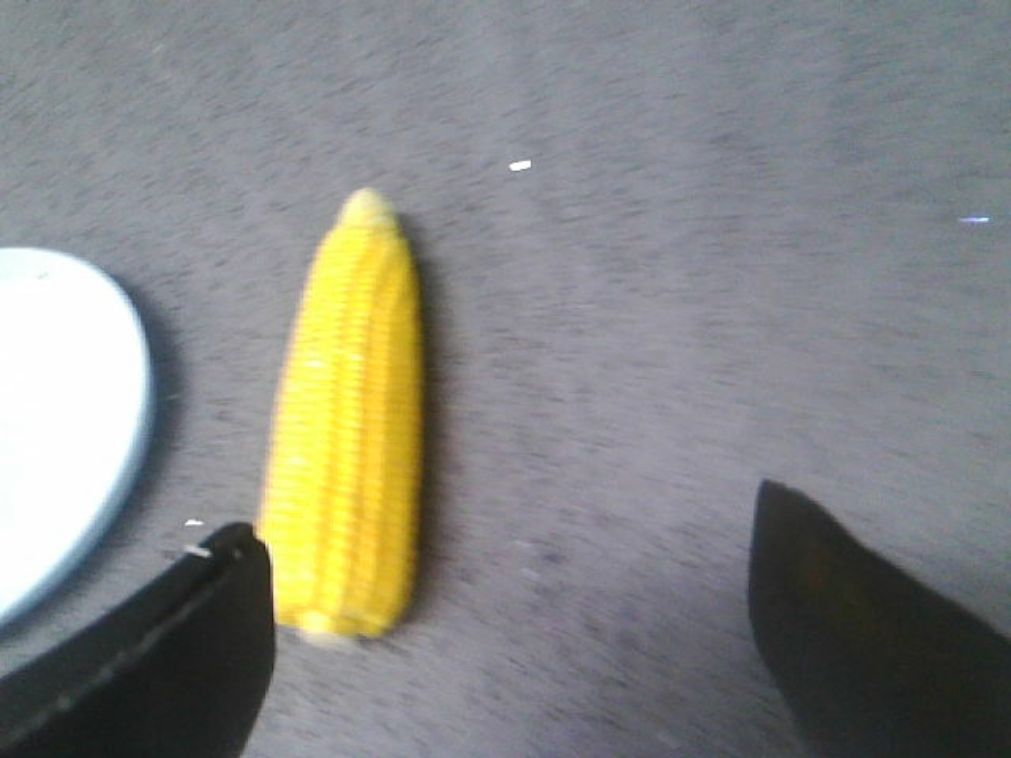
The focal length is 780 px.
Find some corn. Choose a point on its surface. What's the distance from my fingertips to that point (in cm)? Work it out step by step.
Where the fingertips would meet: at (520, 574), depth ~ 11.7 cm
Corn: at (338, 514), depth ~ 24.7 cm
Forward = object depth - fingertip depth = 24.7 - 11.7 = 13.0 cm
Right of the fingertips ~ -5.4 cm
Down from the fingertips ~ 1.7 cm
Total distance = sqrt(forward**2 + right**2 + down**2) = sqrt(13.0**2 + (-5.4)**2 + 1.7**2) = 14.2 cm
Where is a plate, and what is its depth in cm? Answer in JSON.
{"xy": [75, 359], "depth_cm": 34.4}
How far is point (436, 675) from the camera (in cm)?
26.2
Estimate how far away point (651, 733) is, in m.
0.244
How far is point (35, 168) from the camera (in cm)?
42.0
